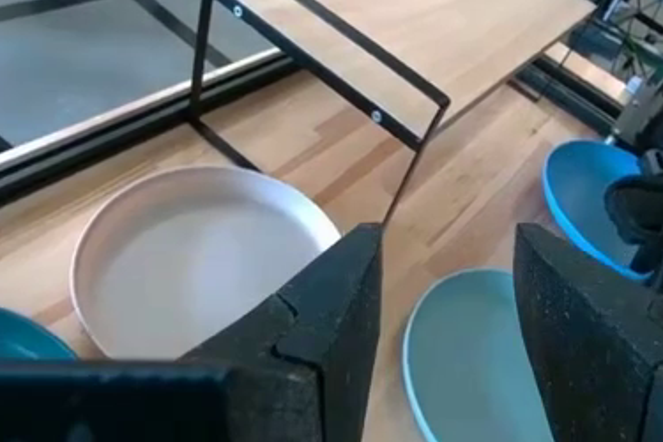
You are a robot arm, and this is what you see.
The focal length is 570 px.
* **the beige plate at [205, 236] lateral offset from jaws:** left: 0.159 m
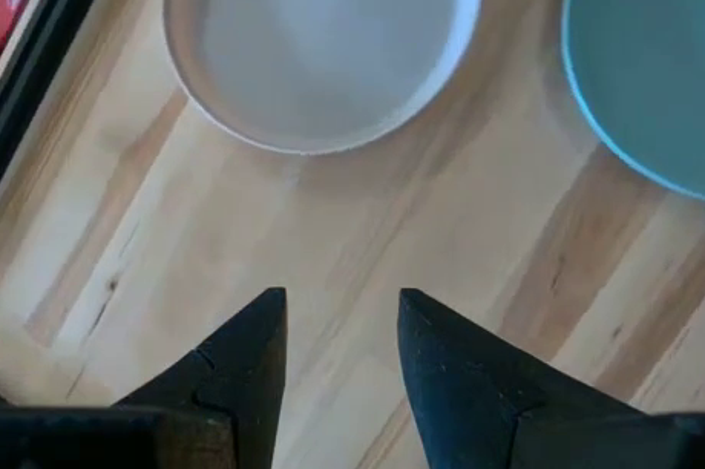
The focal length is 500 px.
* **the teal plate at [676, 8] lateral offset from jaws:** right: 0.188 m
